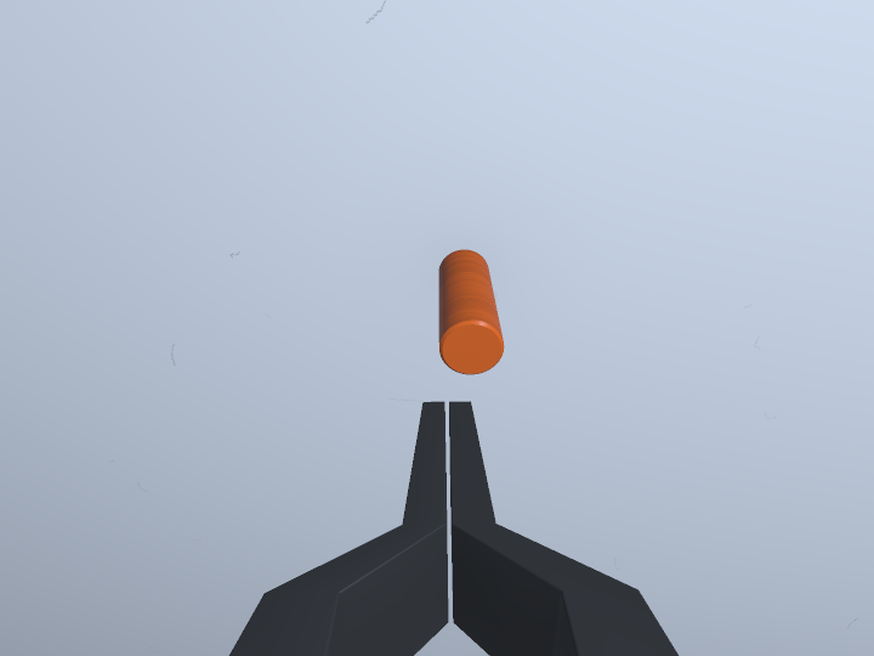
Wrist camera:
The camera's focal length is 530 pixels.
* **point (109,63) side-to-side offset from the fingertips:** 4 in to the left
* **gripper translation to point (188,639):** 5 in to the left, 8 in down, 4 in forward
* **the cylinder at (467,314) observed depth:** 5 in
